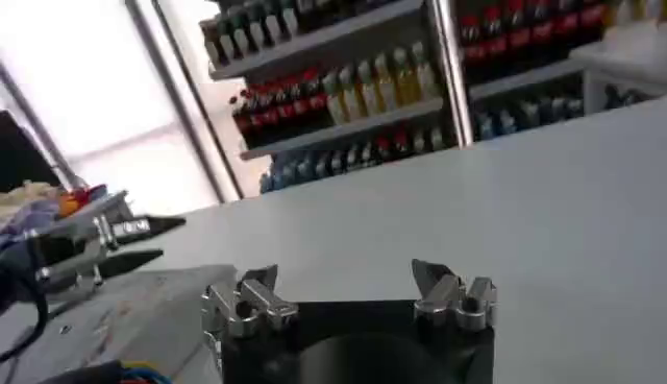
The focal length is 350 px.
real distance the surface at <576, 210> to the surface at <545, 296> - 0.13 m.
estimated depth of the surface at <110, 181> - 2.61 m.
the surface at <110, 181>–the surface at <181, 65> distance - 1.73 m.
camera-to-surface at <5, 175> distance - 1.26 m.
